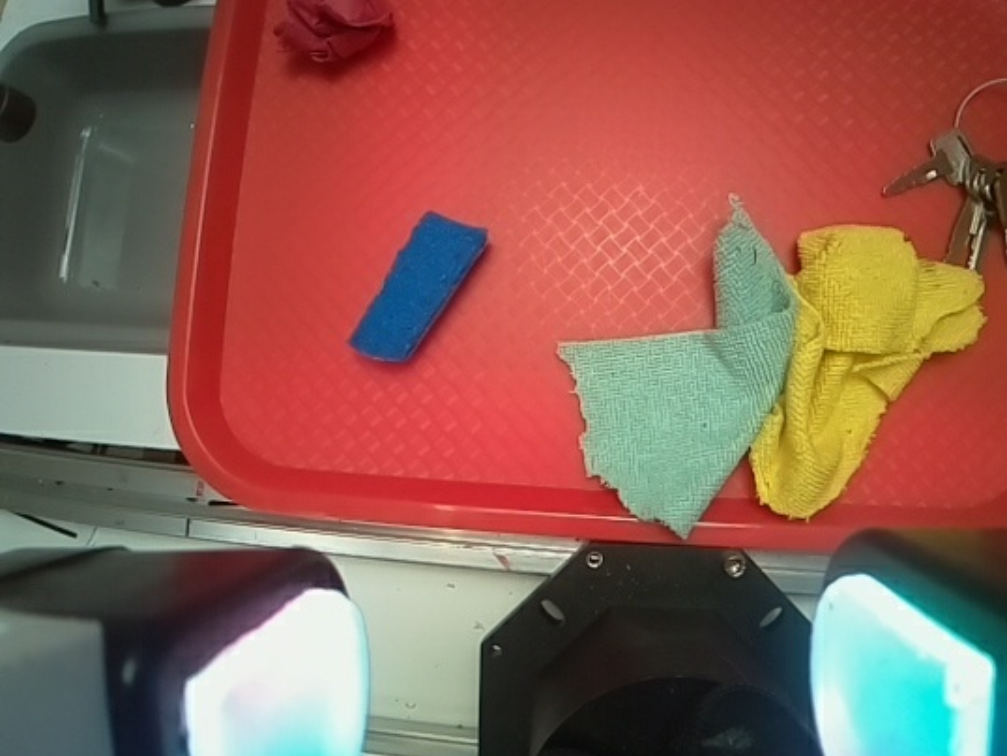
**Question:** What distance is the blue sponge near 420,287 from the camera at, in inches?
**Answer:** The camera is 10.2 in from the blue sponge near 420,287.

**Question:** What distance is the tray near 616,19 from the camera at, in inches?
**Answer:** The camera is 11.2 in from the tray near 616,19.

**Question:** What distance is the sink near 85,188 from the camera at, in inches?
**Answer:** The camera is 12.0 in from the sink near 85,188.

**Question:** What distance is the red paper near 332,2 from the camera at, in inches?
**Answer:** The camera is 9.9 in from the red paper near 332,2.

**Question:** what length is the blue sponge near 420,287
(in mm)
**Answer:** Looks like 69 mm.

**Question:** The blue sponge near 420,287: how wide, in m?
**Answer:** My estimate is 0.029 m.

